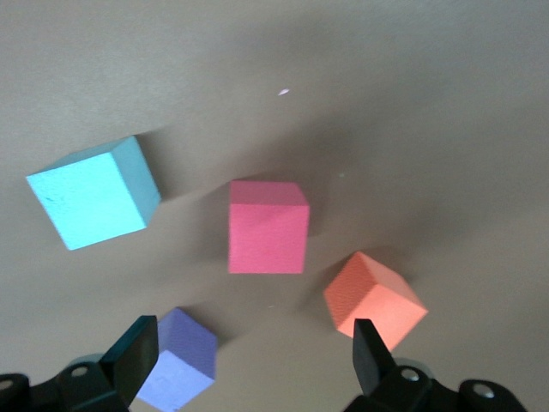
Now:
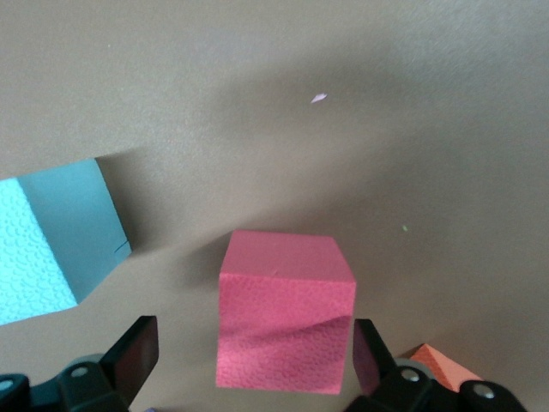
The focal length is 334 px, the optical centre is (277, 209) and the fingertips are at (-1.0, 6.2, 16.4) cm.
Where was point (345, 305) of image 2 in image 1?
[303, 219]
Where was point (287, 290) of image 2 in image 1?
[269, 211]
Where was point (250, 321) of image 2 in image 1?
[248, 231]
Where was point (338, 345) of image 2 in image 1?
[300, 243]
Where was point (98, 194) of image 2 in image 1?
[140, 160]
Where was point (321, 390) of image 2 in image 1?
[291, 271]
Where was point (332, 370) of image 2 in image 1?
[297, 258]
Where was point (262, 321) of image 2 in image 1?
[255, 230]
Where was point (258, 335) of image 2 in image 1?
[253, 239]
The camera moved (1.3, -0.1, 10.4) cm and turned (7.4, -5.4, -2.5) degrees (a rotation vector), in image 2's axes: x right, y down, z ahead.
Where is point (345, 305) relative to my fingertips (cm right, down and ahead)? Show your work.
Match in image 1: (303, 219)
Lens distortion: small
Corrected for the turn = (303, 219) rotated by (-7.4, 5.4, 2.5) degrees = (334, 265)
Shift in y = 265 - 305 = -40 px
Pixels from centre = 265 - 209 = 56 px
Depth = (focal length * move down - pixels from centre * move ahead) / shift = (334 * (-0.1) - 56 * 10.4) / (-40) = (-33.4 - 582.4) / (-40) = -615.8 / (-40) = 15.4 cm
Right of the camera = (x - centre x) * depth / focal length = (345 - 277) * 15.4 / 334 = 3.1 cm
Down from the camera = (y - centre y) * depth / focal length = (305 - 209) * 15.4 / 334 = 4.4 cm
From the fingertips = (right, down, depth) - fingertips = (3.1, 4.4, 15.4) - (-1.0, 6.2, 16.4) = (4.1, -1.8, -1.0) cm
Between the fingers? maybe
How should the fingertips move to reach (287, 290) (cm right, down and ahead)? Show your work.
Match in image 1: (269, 211)
Lens distortion: small
Corrected for the turn = (269, 211) rotated by (-7.4, 5.4, 2.5) degrees = (300, 255)
Shift in y = 255 - 290 = -35 px
Pixels from centre = 255 - 209 = 46 px
Depth = (focal length * move down - pixels from centre * move ahead) / shift = (334 * (-0.1) - 46 * 10.4) / (-35) = (-33.4 - 478.4) / (-35) = -511.8 / (-35) = 14.6 cm
Right of the camera = (x - centre x) * depth / focal length = (287 - 277) * 14.6 / 334 = 0.4 cm
Down from the camera = (y - centre y) * depth / focal length = (290 - 209) * 14.6 / 334 = 3.5 cm
From the fingertips = (right, down, depth) - fingertips = (0.4, 3.5, 14.6) - (-1.0, 6.2, 16.4) = (1.4, -2.7, -1.8) cm
Between the fingers? no
